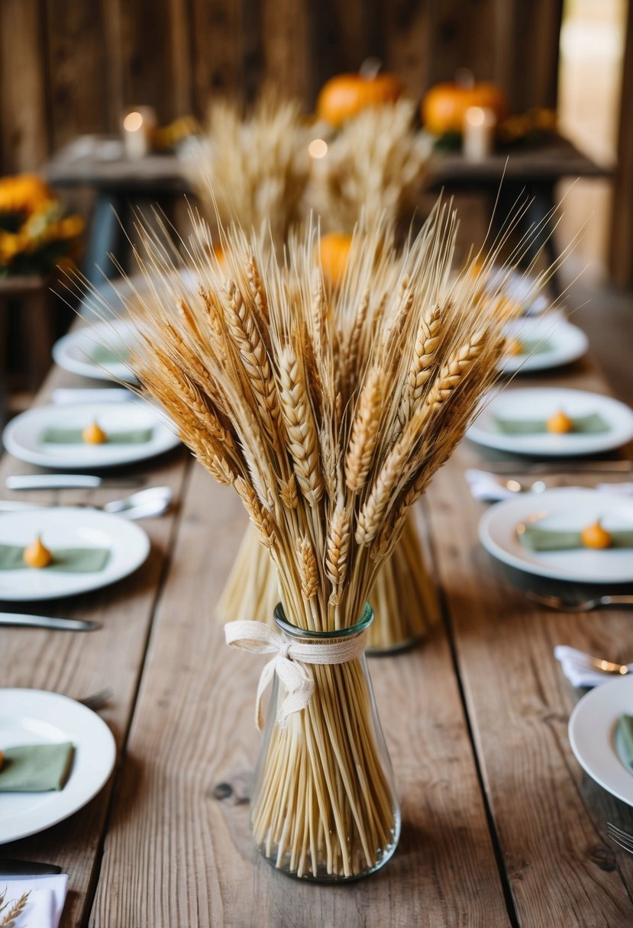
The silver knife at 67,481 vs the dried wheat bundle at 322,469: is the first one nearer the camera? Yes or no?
No
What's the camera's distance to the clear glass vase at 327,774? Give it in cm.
Approx. 132cm
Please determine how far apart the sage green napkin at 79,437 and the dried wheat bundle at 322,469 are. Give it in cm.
Approx. 91cm
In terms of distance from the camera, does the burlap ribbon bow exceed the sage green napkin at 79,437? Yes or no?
No
